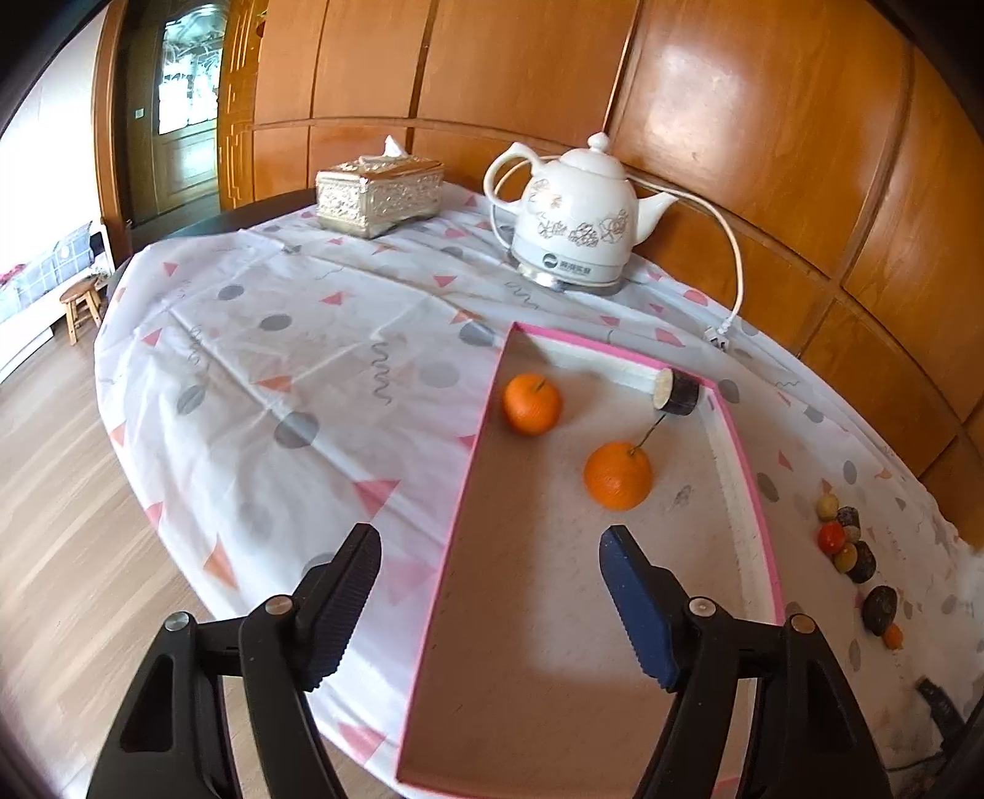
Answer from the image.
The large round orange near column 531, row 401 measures 0.038 meters across.
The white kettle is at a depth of 0.353 meters.
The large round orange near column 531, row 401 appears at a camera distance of 0.225 meters.
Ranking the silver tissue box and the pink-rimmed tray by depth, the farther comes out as the silver tissue box.
